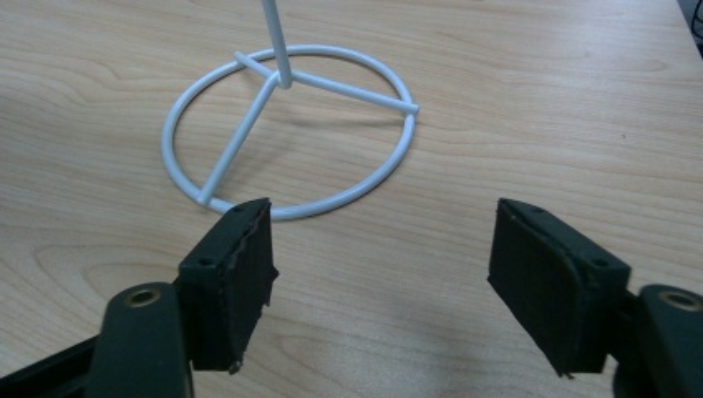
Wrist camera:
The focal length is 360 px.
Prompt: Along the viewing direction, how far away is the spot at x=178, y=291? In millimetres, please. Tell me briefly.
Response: Roughly 65 millimetres.

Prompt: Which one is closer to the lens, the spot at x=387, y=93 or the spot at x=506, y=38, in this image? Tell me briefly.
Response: Going with the spot at x=387, y=93.

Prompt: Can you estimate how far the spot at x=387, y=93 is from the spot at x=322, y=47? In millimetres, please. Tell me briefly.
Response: Looks like 61 millimetres.

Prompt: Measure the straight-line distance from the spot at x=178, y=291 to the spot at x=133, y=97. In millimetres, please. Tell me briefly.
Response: 202 millimetres

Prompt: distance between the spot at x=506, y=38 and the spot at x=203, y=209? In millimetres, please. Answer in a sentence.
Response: I get 219 millimetres.

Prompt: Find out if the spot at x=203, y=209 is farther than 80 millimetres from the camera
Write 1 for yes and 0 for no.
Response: 1

